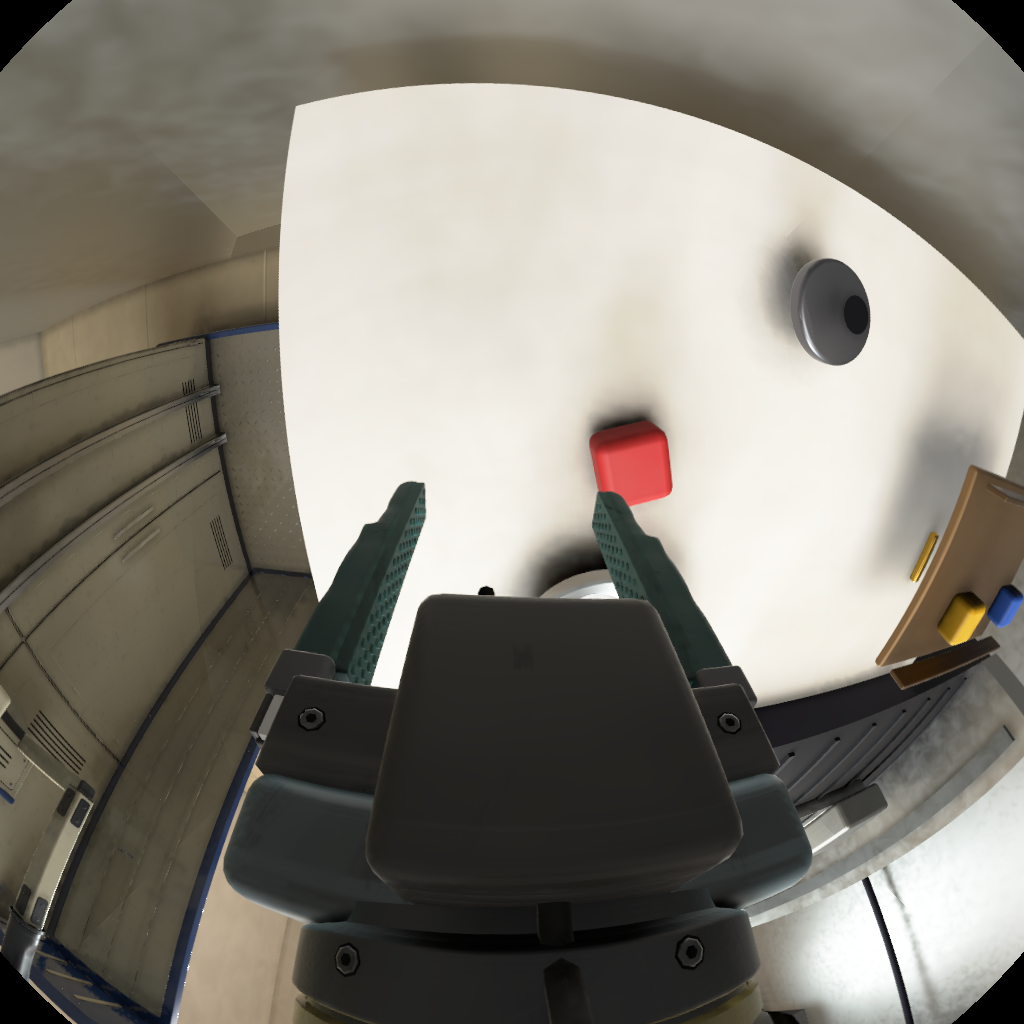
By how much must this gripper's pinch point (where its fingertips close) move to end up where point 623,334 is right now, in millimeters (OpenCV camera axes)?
(74, -114, 76)

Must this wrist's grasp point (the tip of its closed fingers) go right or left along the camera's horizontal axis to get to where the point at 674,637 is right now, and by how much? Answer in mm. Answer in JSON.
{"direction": "right", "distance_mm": 40}

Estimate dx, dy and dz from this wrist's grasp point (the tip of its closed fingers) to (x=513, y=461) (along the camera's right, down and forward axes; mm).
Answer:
(2, -32, 116)

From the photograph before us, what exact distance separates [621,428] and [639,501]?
1.98 inches

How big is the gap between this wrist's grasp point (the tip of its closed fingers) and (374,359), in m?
0.157

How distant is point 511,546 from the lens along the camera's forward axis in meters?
0.317

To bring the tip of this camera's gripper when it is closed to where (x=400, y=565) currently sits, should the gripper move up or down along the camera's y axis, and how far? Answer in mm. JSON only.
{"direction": "down", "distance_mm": 20}

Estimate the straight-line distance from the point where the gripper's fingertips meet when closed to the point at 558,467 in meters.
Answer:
0.127

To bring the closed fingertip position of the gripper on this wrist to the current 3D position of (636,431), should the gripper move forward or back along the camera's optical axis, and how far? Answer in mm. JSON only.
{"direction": "forward", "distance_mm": 82}

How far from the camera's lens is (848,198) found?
17.8 cm

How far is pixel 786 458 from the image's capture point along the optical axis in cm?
28.5

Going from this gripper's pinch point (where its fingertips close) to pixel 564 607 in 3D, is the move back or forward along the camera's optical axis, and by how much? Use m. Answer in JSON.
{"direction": "back", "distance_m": 0.120}

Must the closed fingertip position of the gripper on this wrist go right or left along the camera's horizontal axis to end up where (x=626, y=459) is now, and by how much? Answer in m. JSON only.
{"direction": "right", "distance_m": 0.073}

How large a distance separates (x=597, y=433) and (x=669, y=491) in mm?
63

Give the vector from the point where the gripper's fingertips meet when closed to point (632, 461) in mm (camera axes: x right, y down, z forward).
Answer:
(77, -29, 80)

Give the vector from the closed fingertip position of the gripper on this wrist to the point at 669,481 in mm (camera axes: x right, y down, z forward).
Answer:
(105, -17, 88)

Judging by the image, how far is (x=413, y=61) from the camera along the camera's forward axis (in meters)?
0.179

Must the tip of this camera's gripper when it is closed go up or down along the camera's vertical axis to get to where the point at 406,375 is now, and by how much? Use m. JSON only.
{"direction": "up", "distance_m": 0.088}

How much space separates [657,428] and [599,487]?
5.7 centimetres

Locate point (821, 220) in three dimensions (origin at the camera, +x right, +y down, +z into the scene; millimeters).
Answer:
(242, -227, 193)
